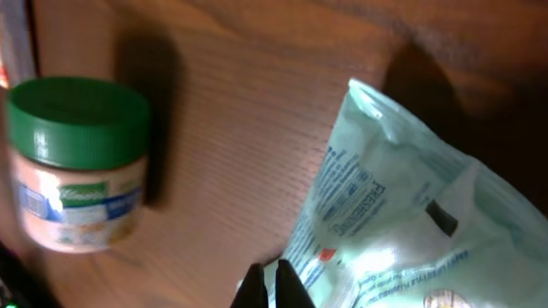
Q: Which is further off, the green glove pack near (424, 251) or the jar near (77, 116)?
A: The jar
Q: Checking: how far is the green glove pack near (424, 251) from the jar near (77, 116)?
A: 0.158 m
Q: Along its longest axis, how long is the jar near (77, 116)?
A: 0.098 m
